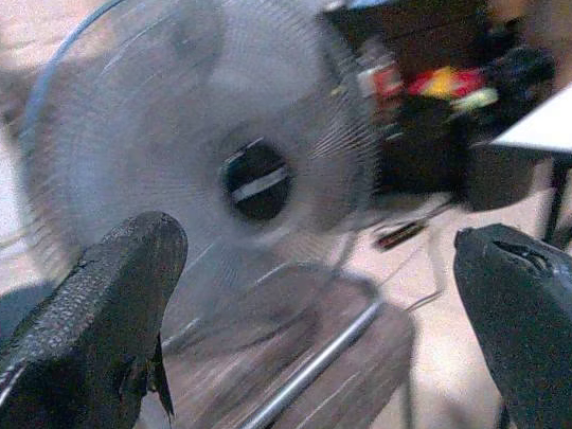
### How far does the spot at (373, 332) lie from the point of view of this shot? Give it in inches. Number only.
24.8

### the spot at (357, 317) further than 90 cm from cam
No.

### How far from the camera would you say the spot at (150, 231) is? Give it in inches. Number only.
3.3

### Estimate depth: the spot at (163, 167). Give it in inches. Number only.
16.1

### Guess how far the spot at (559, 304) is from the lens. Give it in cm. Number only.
6.8

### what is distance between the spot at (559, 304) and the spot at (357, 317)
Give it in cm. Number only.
60.9

